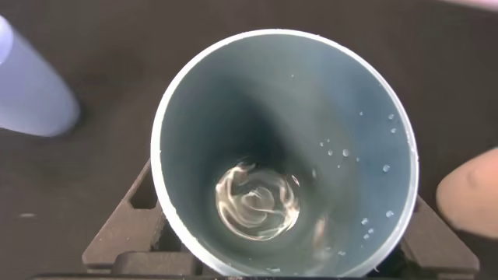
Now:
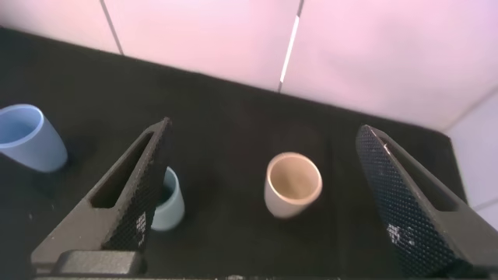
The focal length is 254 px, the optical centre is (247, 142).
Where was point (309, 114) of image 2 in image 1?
[487, 36]
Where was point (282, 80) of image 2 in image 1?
out of view
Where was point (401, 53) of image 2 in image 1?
out of view
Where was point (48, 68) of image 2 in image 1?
out of view
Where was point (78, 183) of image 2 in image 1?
[101, 157]
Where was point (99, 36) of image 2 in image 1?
out of view
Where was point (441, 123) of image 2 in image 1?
out of view
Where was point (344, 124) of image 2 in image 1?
out of view
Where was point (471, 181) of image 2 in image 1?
out of view
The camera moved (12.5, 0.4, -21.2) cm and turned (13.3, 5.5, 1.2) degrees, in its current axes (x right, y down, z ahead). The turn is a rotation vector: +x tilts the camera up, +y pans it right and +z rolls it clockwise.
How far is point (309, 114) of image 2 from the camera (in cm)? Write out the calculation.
Match in image 1: (487, 36)
Lens distortion: small
With the camera's turn undone = (487, 36) rotated by (-13.3, -5.5, -1.2) degrees = (430, 101)
Shift in x = 430 − 309 = 121 px
Pixels from centre = 430 − 247 = 183 px
Depth = (focal length × move right − pixels from centre × move ahead) / shift = (254 × 12.5 − 183 × (-21.2)) / 121 = (3175 − (-3879.6)) / 121 = 7054.6 / 121 = 58.3 cm
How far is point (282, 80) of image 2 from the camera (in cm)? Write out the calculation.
Match in image 1: out of view, so can't triangulate
Depth ≈ 59.4 cm
